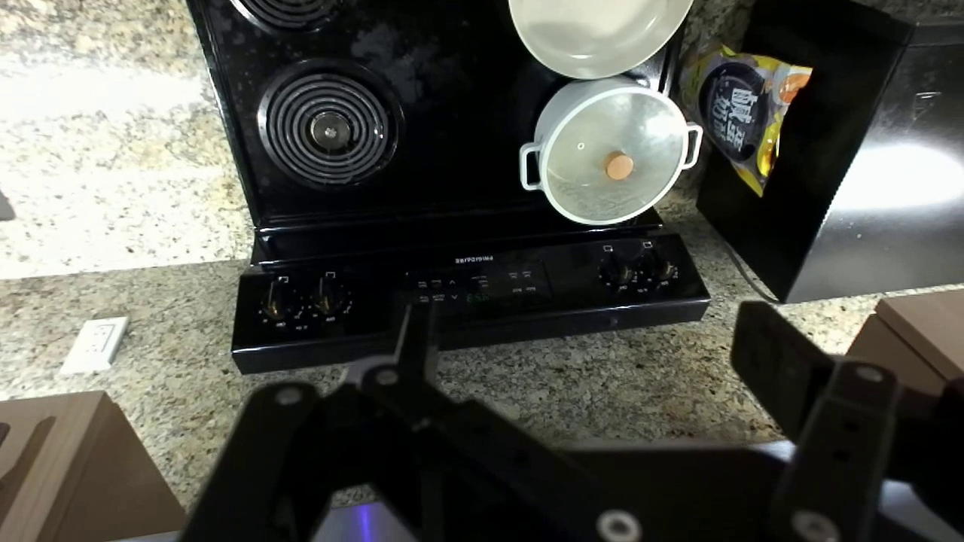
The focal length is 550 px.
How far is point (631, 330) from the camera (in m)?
0.970
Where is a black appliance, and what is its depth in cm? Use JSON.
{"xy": [852, 228], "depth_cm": 86.4}
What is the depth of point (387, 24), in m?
0.795
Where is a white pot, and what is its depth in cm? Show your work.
Pixel: (607, 119)
Endpoints: (565, 215), (651, 90)
Size in pixels = sqrt((651 - 565)^2 + (215 - 90)^2) = 152 px
True size ≈ 22.6 cm
Depth = focal length * true size / size in pixels = 550 * 22.6 / 152 = 81.8 cm
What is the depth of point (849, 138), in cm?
77.8
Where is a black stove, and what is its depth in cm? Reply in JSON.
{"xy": [382, 92], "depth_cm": 85.3}
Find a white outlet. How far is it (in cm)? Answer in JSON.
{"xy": [102, 332], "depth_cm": 90.0}
